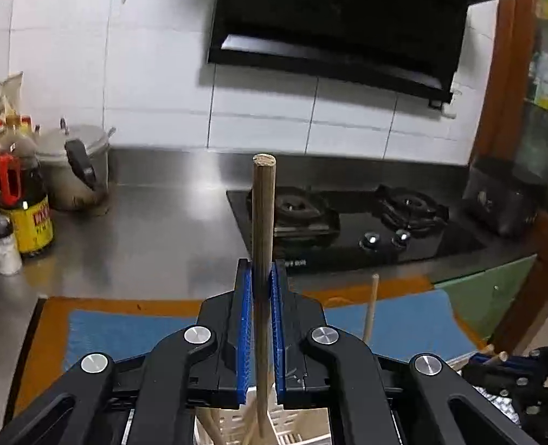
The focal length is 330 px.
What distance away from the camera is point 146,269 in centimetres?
63.8

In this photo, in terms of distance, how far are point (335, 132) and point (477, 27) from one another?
32.61 inches

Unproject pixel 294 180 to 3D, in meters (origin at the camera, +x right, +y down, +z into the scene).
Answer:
(0.067, -0.140, 1.113)

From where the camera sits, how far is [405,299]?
1.940ft

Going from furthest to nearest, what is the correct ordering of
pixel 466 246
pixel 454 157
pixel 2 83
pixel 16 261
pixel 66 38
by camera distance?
pixel 454 157, pixel 466 246, pixel 66 38, pixel 2 83, pixel 16 261

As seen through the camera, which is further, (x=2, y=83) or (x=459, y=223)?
(x=459, y=223)

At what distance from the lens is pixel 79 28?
706 mm

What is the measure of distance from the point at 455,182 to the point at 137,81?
4.391ft

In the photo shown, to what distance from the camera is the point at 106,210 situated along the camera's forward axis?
79.9 centimetres

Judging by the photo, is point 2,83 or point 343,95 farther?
point 343,95

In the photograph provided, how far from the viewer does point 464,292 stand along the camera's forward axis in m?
0.881

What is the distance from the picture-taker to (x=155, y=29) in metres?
0.778

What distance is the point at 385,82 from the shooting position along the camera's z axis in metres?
0.994

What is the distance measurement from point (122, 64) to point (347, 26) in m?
0.671

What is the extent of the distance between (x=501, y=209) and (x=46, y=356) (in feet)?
4.238

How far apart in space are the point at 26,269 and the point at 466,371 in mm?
718

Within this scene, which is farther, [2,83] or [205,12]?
[205,12]

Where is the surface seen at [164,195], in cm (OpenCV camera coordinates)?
(-31.9, -7.6, 93.9)

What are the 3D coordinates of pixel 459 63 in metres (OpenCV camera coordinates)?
(0.769, -0.626, 1.099)

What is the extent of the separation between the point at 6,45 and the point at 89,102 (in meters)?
0.340

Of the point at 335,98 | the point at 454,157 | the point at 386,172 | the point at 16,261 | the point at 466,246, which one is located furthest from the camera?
the point at 454,157

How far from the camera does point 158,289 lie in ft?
1.945

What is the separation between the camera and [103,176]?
2.635 ft
